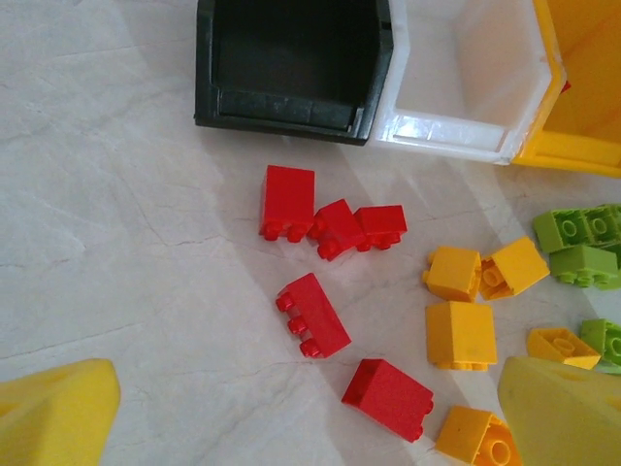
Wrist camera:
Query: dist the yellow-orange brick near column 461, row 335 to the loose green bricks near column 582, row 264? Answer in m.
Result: Just about 0.125 meters.
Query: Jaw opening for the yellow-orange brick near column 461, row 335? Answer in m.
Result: 0.043 meters wide.
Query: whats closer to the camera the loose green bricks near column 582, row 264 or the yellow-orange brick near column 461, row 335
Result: Should be the yellow-orange brick.
